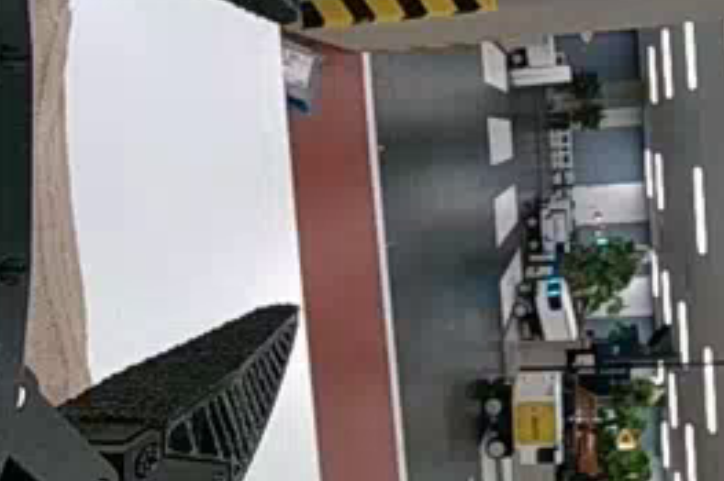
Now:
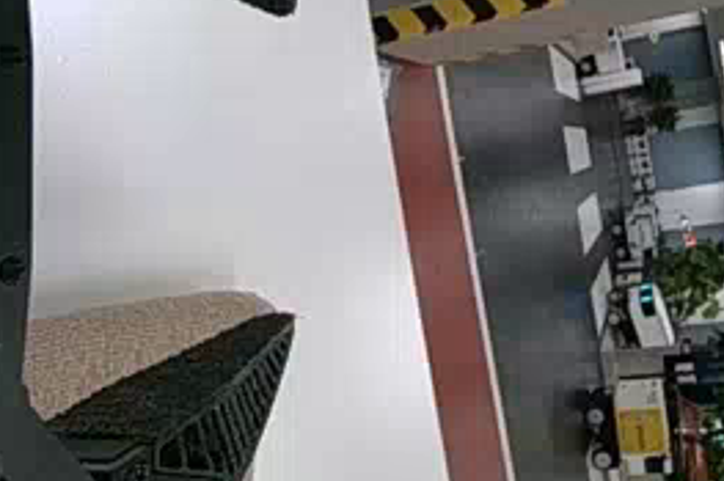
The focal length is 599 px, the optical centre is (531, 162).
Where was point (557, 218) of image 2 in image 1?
[472, 208]
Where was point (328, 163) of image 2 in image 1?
[223, 234]
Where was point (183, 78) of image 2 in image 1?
[73, 179]
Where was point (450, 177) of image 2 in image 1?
[366, 164]
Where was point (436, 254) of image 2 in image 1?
[345, 243]
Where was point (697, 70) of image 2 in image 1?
[625, 71]
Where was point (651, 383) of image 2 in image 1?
[550, 376]
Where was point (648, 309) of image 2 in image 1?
[554, 303]
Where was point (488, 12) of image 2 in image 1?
[418, 11]
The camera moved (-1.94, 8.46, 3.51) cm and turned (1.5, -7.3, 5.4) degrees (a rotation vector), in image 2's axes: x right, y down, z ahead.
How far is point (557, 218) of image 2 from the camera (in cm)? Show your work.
Match in image 1: (472, 208)
Lens distortion: small
With the camera's turn undone = (472, 208) rotated by (-1.5, 7.3, -5.4) degrees = (554, 225)
Disparity in y = 225 − 218 = 7 px, too small to triangulate
Depth ≈ 564.8 cm
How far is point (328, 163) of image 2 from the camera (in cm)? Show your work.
Match in image 1: (223, 234)
Lens distortion: small
With the camera's turn undone = (223, 234) rotated by (-1.5, 7.3, -5.4) degrees = (321, 269)
Disparity in y = 269 − 163 = 106 px
Pixels from centre = 269 − 162 = 107 px
Depth = (focal length × move down − pixels from centre × move ahead) ÷ disparity = (599 × 8.46 − 107 × 3.51) ÷ 106 = (5067.54 − 375.57) ÷ 106 = 4691.97 ÷ 106 = 44.3 cm
